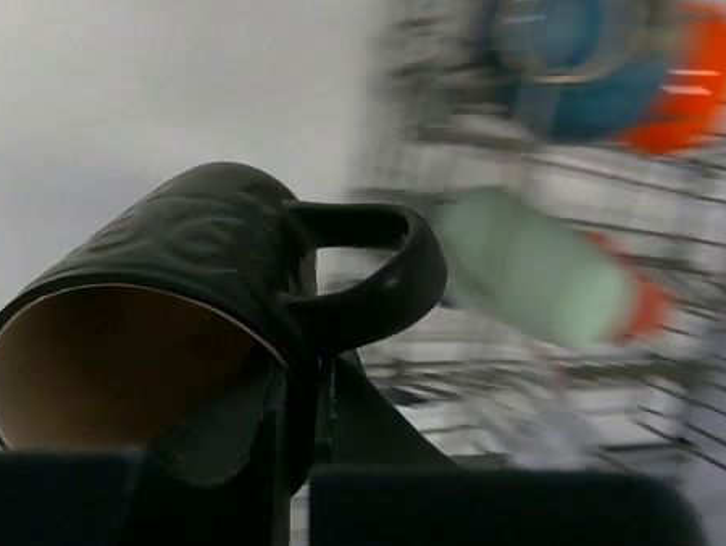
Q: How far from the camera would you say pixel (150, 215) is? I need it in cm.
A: About 13.5 centimeters
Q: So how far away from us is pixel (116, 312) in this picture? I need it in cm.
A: About 15.7 centimeters
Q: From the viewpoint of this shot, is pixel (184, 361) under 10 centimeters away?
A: No
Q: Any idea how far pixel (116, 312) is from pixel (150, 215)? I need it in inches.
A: About 1.4 inches
